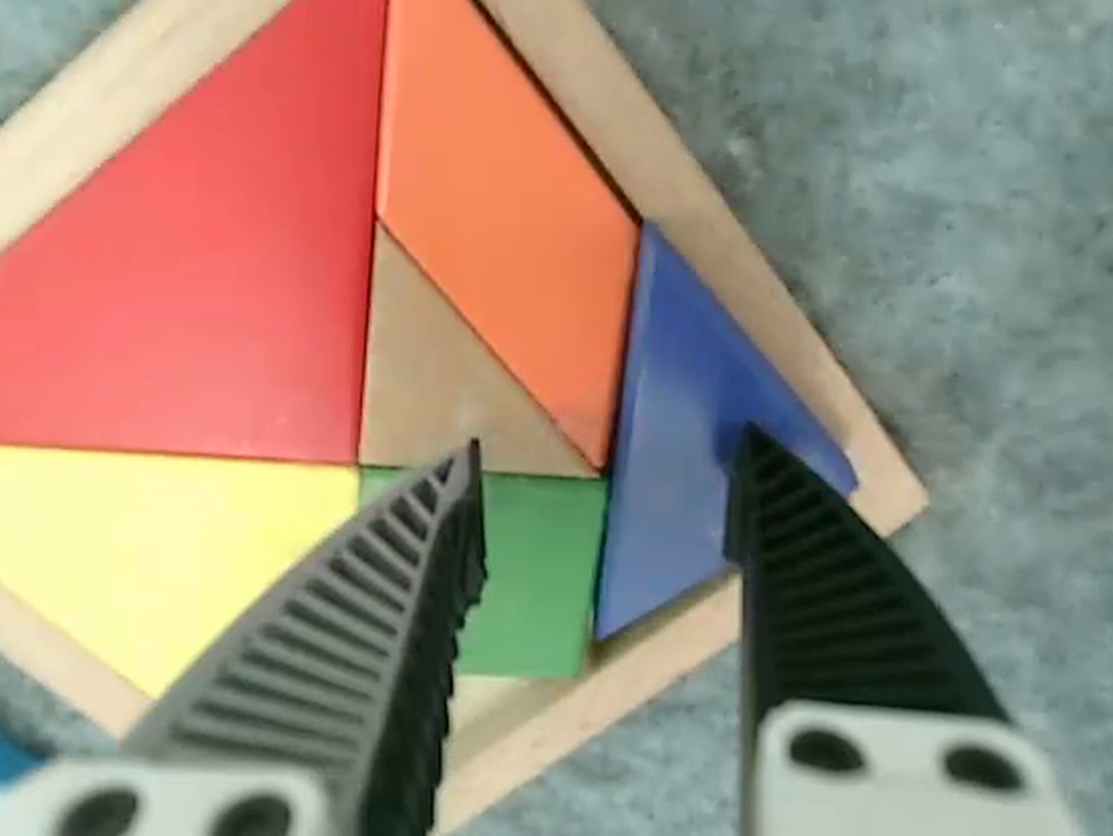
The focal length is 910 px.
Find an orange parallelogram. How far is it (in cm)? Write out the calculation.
Pixel: (504, 212)
Endpoints: (413, 258), (572, 137)
Apparent size = √((572 − 413)² + (258 − 137)²) = 200 px
True size ≈ 2.5 cm
Distance from the camera = focal length × true size ÷ apparent size = 910 × 2.5 ÷ 200 = 11.4 cm
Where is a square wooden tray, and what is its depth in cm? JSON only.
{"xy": [162, 45], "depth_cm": 10.5}
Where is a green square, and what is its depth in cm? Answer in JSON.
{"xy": [534, 575], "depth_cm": 13.5}
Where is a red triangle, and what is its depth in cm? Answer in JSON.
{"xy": [184, 270], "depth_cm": 11.5}
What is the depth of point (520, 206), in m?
0.115
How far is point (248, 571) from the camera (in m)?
0.132
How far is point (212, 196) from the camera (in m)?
0.112
